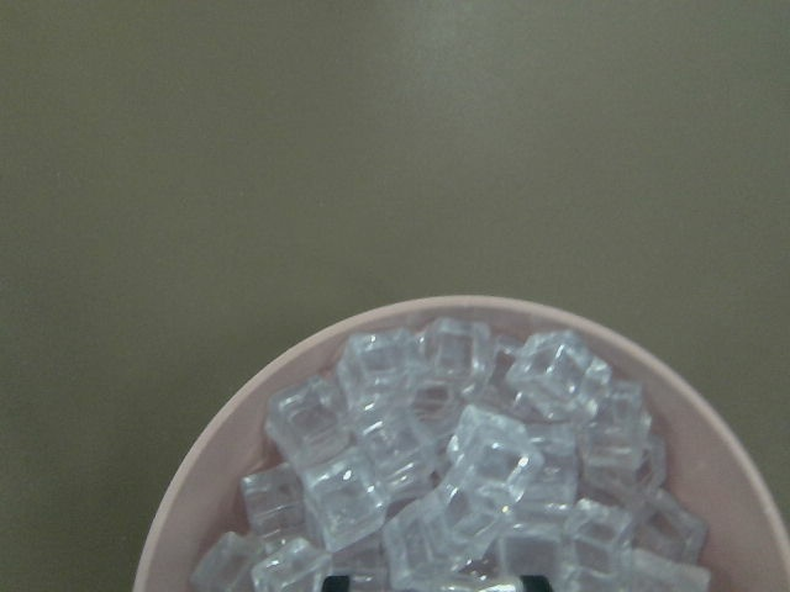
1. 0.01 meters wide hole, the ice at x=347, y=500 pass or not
no
